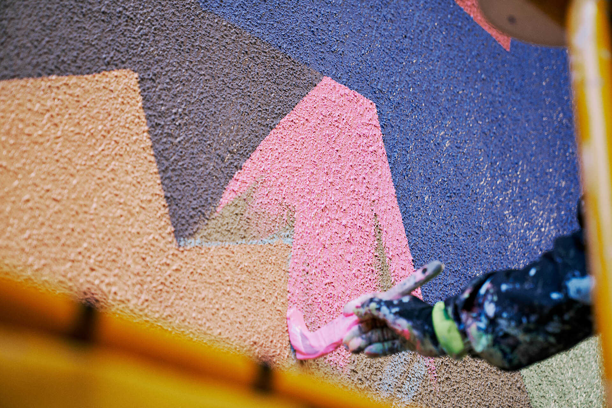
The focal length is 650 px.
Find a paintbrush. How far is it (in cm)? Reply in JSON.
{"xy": [348, 319], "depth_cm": 80.6}
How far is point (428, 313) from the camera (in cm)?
74.3
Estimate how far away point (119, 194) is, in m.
0.764
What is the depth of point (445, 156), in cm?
111.6
